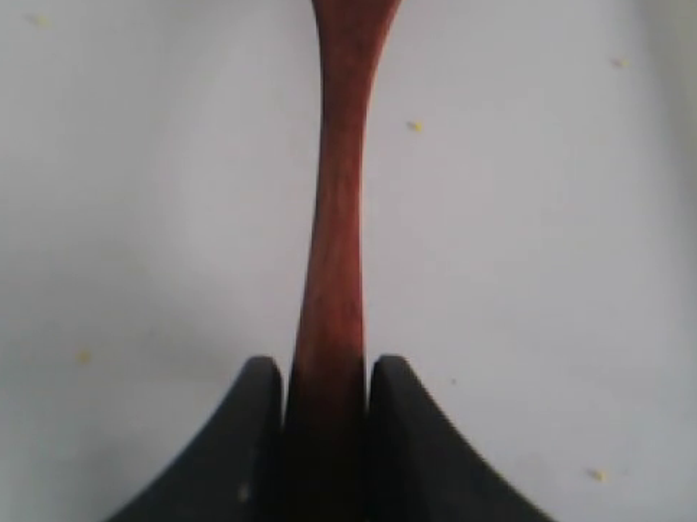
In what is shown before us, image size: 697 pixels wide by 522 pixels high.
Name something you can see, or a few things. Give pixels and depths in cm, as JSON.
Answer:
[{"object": "tray", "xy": [87, 192], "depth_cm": 14.4}, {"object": "spoon", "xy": [339, 163], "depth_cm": 12.2}]

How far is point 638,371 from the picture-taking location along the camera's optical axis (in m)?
0.151

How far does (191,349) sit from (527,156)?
82 mm

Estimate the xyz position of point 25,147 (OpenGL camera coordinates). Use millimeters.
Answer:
(-66, 23, -144)

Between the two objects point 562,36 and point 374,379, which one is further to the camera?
point 562,36

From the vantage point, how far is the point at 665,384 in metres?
0.151

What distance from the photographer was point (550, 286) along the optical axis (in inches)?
5.96

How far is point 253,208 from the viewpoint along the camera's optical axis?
0.482 feet

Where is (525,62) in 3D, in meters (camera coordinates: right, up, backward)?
(0.039, 0.044, -0.156)

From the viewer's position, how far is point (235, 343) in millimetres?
144

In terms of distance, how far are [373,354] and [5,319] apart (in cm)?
7.3

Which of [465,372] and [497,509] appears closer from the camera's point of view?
[497,509]

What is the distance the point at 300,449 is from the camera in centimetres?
10.0

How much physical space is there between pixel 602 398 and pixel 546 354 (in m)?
0.014

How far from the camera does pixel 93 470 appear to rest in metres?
0.139

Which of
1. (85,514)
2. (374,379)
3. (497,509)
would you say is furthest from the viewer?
(85,514)

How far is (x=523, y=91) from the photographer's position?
0.155 meters
